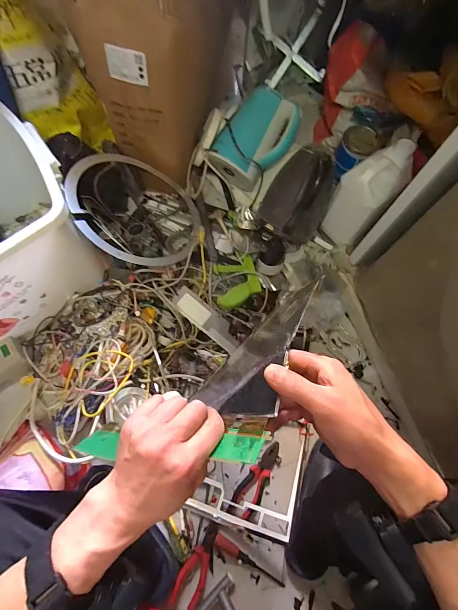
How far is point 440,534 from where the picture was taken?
254 millimetres

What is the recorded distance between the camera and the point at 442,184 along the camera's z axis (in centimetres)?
51.4

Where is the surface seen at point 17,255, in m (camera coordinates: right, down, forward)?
(-0.368, -0.086, 0.548)

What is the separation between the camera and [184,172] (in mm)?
888

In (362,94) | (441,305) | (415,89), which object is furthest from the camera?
(362,94)

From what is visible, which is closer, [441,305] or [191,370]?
[441,305]

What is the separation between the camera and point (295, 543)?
644 mm

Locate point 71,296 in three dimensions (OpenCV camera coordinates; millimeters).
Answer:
(-369, -20, 739)

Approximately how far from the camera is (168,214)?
859mm

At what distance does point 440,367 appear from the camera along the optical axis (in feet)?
1.72

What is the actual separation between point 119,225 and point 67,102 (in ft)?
1.11

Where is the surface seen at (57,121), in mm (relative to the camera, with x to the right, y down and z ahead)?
(-459, -490, 840)

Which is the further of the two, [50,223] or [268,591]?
[268,591]

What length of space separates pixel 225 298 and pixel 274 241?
0.20 meters

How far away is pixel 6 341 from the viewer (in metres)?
0.71

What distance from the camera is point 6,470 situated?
1.944 feet

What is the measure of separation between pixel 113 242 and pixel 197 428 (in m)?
0.55

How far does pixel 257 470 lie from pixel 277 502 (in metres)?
0.08

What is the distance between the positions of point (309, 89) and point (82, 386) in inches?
43.66

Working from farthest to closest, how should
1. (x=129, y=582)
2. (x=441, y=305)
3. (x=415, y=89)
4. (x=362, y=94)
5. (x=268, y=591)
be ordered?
(x=362, y=94) > (x=415, y=89) > (x=268, y=591) > (x=441, y=305) > (x=129, y=582)

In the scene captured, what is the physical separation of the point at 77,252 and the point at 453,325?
718mm

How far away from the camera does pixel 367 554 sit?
0.27m

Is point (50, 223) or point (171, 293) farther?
point (171, 293)
